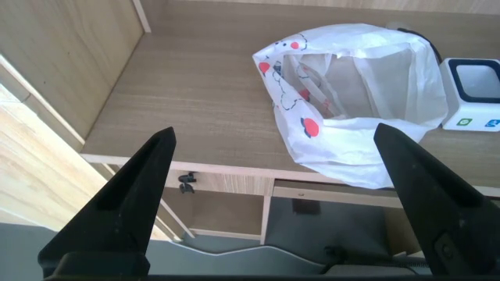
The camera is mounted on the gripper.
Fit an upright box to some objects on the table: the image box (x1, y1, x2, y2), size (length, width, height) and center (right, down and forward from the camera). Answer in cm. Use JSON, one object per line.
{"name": "white plastic bag", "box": [253, 24, 448, 189], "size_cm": [29.8, 27.0, 10.2], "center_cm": [16.1, -9.0, 41.5]}

